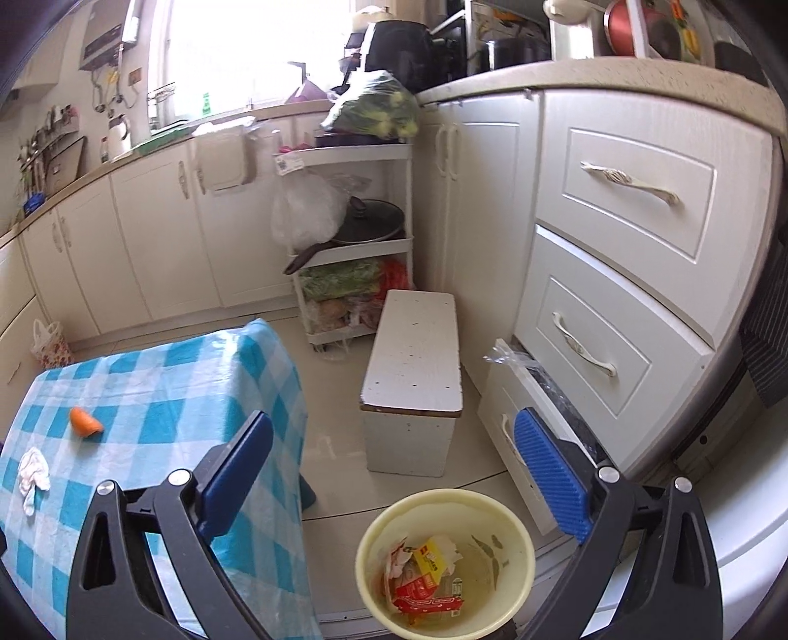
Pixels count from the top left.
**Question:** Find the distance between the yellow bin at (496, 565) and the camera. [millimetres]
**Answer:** 350

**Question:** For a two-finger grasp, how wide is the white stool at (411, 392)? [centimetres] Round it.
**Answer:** 17

